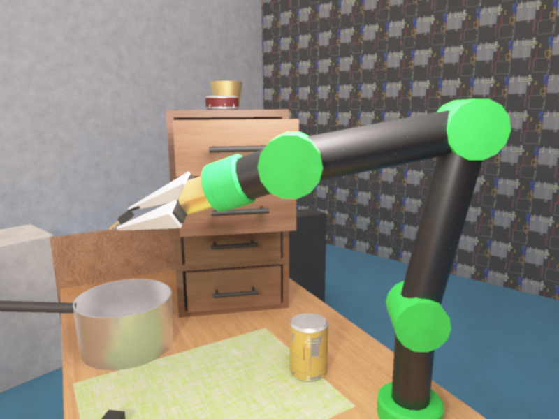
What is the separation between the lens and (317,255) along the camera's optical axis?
8.450ft

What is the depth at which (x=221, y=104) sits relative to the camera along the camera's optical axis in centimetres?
109.1

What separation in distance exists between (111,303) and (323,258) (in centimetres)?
171.0

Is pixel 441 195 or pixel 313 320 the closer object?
pixel 441 195

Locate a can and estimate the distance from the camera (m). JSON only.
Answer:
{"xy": [308, 347], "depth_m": 0.806}

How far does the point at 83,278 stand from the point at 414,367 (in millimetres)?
1003

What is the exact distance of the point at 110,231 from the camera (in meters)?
1.298

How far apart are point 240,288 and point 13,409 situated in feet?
4.299

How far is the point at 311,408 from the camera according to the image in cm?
75.3

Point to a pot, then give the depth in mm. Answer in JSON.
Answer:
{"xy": [115, 333], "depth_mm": 849}

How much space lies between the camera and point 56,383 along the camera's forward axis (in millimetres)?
1905

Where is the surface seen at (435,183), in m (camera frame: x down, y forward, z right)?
(-0.038, 0.631, 0.227)

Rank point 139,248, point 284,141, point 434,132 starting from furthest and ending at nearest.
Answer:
point 139,248 → point 434,132 → point 284,141

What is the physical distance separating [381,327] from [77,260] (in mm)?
1667

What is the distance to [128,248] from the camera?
1.333 metres

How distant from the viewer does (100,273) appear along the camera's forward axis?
1.309 m

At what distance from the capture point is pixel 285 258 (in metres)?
1.104

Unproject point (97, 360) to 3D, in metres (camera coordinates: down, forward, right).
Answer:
(0.302, 0.867, -0.364)

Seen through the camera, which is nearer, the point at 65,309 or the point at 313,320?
the point at 313,320
